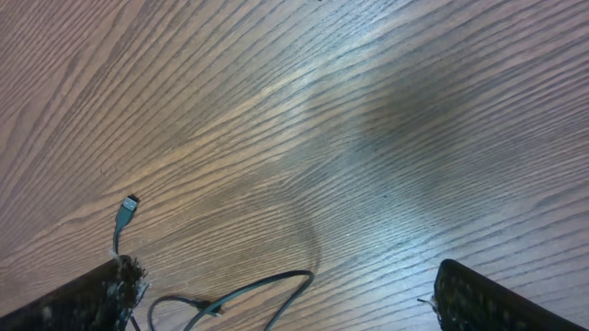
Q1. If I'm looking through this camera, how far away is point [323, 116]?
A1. Depth: 23.1 cm.

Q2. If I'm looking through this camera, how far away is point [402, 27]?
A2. Depth: 19.8 cm.

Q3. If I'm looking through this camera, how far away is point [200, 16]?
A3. Depth: 23.2 cm.

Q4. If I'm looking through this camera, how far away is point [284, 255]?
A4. Depth: 28.4 cm.

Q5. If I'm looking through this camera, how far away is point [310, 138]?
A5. Depth: 24.0 cm.

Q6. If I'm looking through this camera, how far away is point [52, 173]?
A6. Depth: 33.5 cm.

